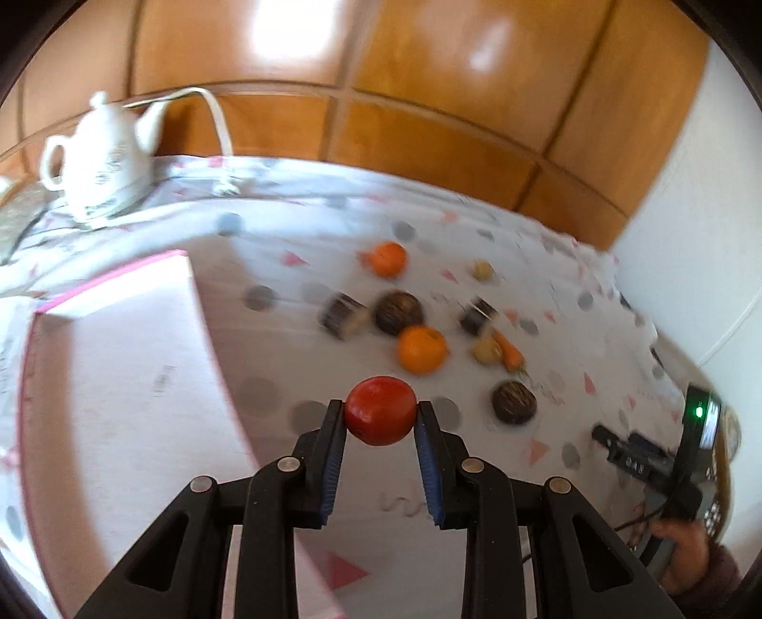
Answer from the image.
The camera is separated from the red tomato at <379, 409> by 10.8 centimeters.
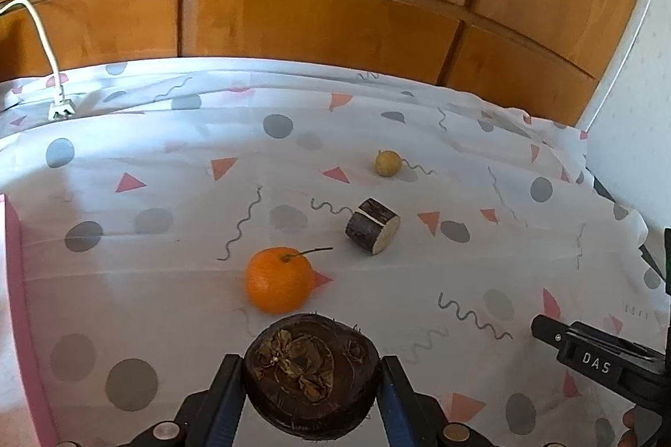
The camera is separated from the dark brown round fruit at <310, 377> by 10.4 centimeters.
